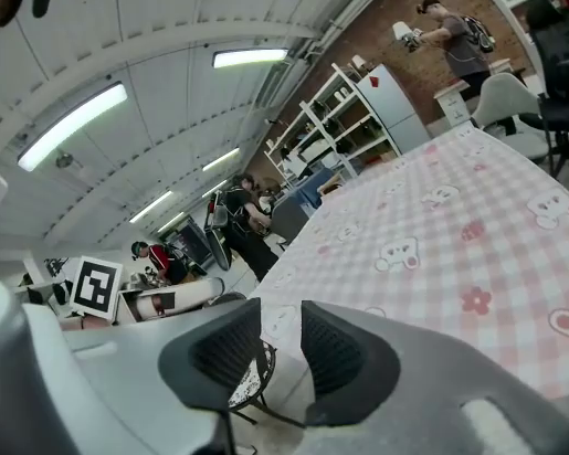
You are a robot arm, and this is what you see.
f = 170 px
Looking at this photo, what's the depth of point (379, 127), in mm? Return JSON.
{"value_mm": 2060}

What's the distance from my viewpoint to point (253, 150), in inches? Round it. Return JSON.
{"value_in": 200}

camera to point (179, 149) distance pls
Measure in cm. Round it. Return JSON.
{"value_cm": 279}

